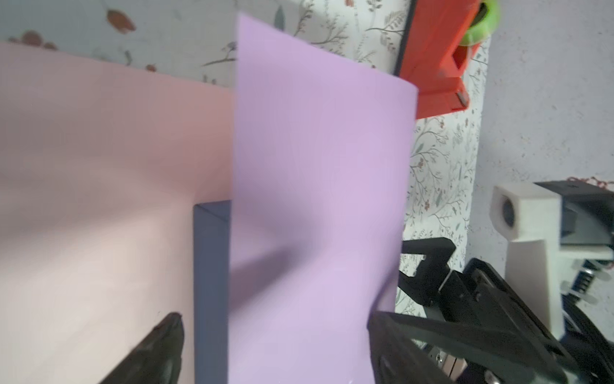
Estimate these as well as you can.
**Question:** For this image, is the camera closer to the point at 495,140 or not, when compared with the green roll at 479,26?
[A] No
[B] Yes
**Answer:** A

